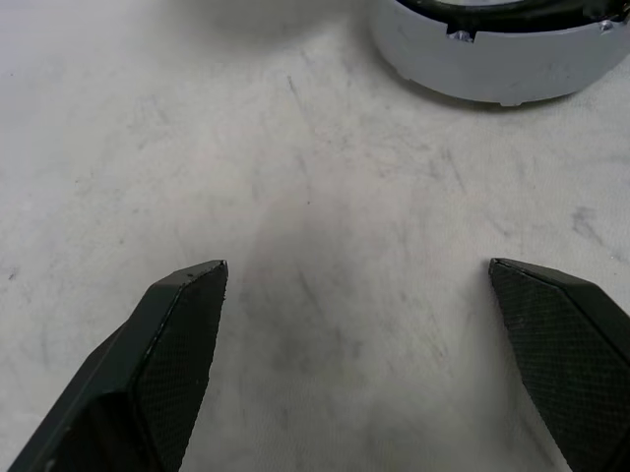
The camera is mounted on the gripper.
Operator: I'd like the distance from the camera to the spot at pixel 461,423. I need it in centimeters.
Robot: ~7.3 cm
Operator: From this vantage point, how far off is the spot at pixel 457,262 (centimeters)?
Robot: ~8.8 cm
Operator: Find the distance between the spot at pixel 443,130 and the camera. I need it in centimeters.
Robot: ~10.4 cm
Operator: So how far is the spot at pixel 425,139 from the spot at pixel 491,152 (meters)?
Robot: ~0.017 m
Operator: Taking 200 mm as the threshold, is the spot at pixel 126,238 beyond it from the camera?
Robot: no
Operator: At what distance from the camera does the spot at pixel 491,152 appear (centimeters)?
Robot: ~9.8 cm
